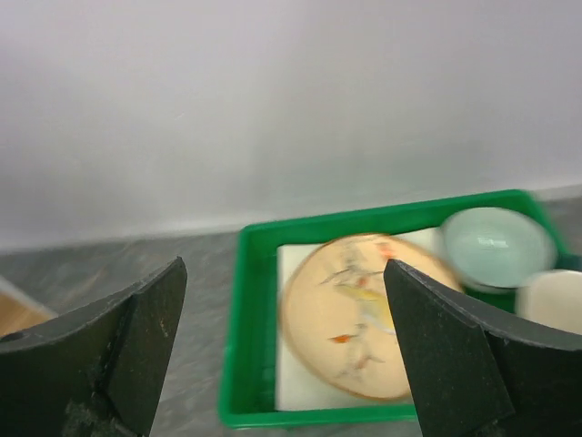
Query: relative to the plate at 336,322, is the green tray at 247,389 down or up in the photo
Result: Down
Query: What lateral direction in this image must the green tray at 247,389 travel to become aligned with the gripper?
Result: Right
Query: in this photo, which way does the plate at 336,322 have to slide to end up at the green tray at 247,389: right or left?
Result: Left
